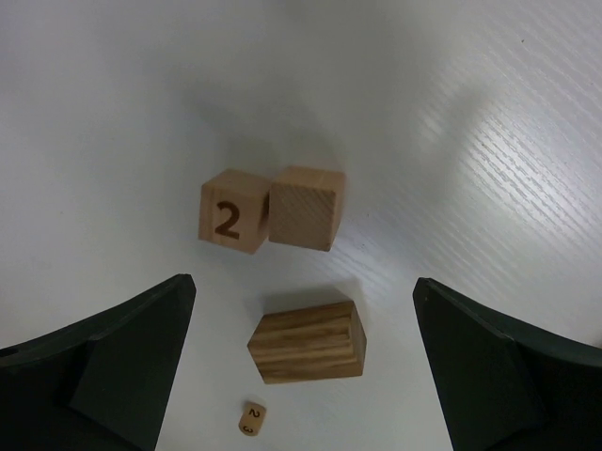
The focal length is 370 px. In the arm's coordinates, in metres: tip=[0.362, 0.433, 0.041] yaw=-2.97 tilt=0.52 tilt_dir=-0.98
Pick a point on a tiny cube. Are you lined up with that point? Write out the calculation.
Tiny cube: at (306, 194)
Where the gripper would land: (315, 254)
Gap right in the image ~ -0.004 m
Gap up in the image ~ 0.029 m
Image right, in the arm's axes = (cos(yaw), sin(yaw)) = (cos(-2.97), sin(-2.97)) = (-0.985, -0.171)
Image up, in the arm's axes = (-sin(yaw), cos(yaw)) = (0.171, -0.985)
Move = gap right * image right + gap up * image up = -0.004 * (-0.985, -0.171) + 0.029 * (0.171, -0.985) = (0.009, -0.028) m
Goal = tip + move = (0.362, 0.433) + (0.009, -0.028) = (0.371, 0.405) m
Distance to move = sqrt(0.009**2 + (-0.028)**2) = 0.029 m
Lined up (within 0.02 m)? 0.029 >= 0.02, so no
